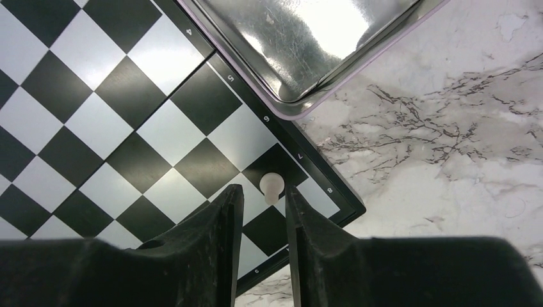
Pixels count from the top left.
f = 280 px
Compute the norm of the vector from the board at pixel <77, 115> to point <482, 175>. 0.274 m
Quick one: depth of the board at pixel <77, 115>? 0.171 m
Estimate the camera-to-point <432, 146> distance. 0.189 m
